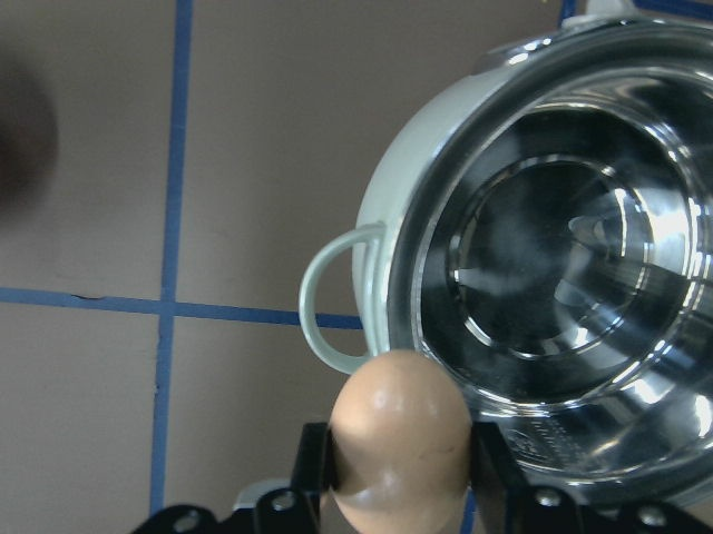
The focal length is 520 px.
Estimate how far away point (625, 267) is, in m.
0.340
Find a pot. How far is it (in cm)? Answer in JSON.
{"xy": [530, 239], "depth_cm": 33.7}
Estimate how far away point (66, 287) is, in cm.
34.3
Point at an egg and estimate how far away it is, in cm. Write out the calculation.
Position in the image: (399, 423)
Endpoints: (333, 442), (469, 442)
Apparent size = 469 - 333 = 136 px
Physical size: about 3.8 cm
Distance from the camera = focal length * physical size / apparent size = 520 * 3.8 / 136 = 14.5 cm
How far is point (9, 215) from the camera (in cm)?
33.0
